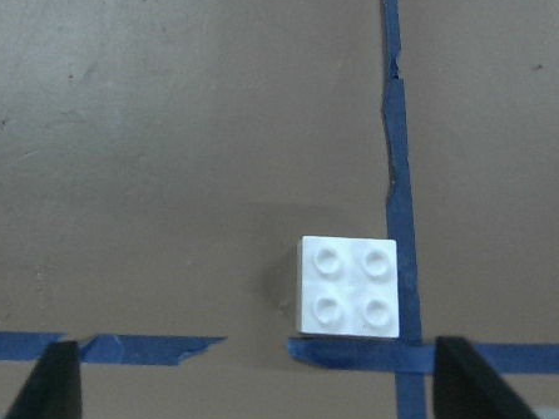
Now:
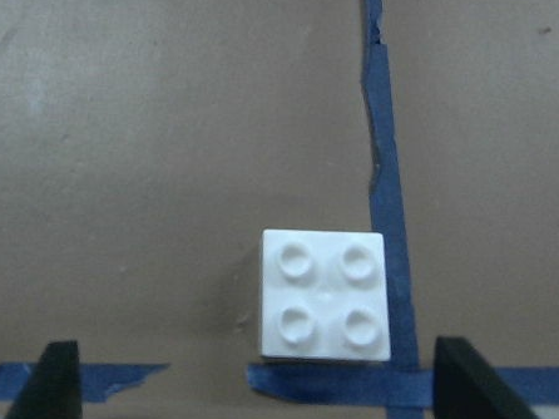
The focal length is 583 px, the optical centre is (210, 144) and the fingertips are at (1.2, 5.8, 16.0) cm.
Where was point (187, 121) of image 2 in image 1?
[238, 143]
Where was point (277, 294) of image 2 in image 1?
[313, 286]
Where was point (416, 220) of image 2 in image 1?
[423, 226]
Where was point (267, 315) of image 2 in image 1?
[305, 302]
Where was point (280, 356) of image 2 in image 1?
[315, 333]
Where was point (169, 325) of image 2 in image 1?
[226, 307]
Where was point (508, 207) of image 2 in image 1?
[498, 216]
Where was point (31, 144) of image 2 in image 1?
[113, 161]
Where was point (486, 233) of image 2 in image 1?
[480, 238]
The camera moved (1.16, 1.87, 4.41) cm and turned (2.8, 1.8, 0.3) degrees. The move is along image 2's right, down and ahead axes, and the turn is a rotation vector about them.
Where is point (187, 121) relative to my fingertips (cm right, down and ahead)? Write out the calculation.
Same point in image 1: (238, 143)
Lens distortion: small
Corrected for the turn = (238, 143) rotated by (-2.8, -1.8, -0.3) degrees = (220, 171)
Shift in y = 171 - 121 = 50 px
Pixels from centre = 171 - 144 = 27 px
Depth = (focal length · move down - pixels from centre · move ahead) / shift = (583 · 1.87 - 27 · 4.41) / 50 = (1090.21 - 119.07) / 50 = 971.14 / 50 = 19.4 cm
Right of the camera = (x - centre x) · depth / focal length = (187 - 210) · 19.4 / 583 = -0.8 cm
Down from the camera = (y - centre y) · depth / focal length = (121 - 144) · 19.4 / 583 = -0.8 cm
Offset = (right, down, depth) - fingertips = (-0.8, -0.8, 19.4) - (1.2, 5.8, 16.0) = (-2.0, -6.6, 3.4) cm
Would the fingertips close on that exact spot? no
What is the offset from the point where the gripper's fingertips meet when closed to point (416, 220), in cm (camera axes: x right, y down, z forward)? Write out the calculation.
Same point in image 1: (423, 226)
Lens distortion: small
Corrected for the turn = (423, 226) rotated by (-2.8, -1.8, -0.3) degrees = (405, 253)
Shift in y = 253 - 220 = 33 px
Pixels from centre = 253 - 144 = 109 px
Depth = (focal length · move down - pixels from centre · move ahead) / shift = (583 · 1.87 - 109 · 4.41) / 33 = (1090.21 - 480.69) / 33 = 609.52 / 33 = 18.5 cm
Right of the camera = (x - centre x) · depth / focal length = (416 - 210) · 18.5 / 583 = 6.5 cm
Down from the camera = (y - centre y) · depth / focal length = (220 - 144) · 18.5 / 583 = 2.4 cm
Offset = (right, down, depth) - fingertips = (6.5, 2.4, 18.5) - (1.2, 5.8, 16.0) = (5.3, -3.4, 2.5) cm
Would the fingertips close on that exact spot? no
